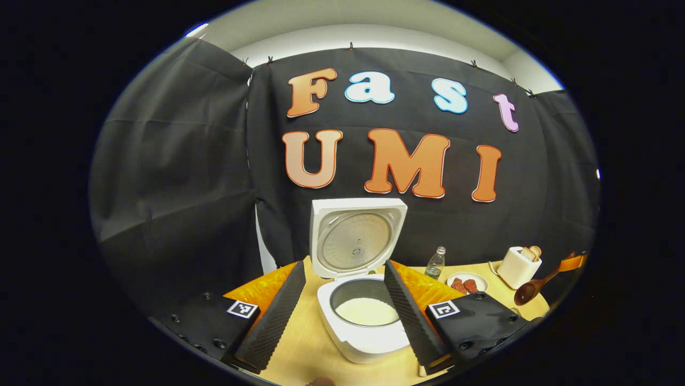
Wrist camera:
the depth at the rice cooker @ (365, 321)?
13.2 inches
Which is nearest the camera out of pixel (226, 124) and pixel (326, 288)?
Pixel (326, 288)
Need depth of pixel (368, 262) from the camera.
17.6 inches
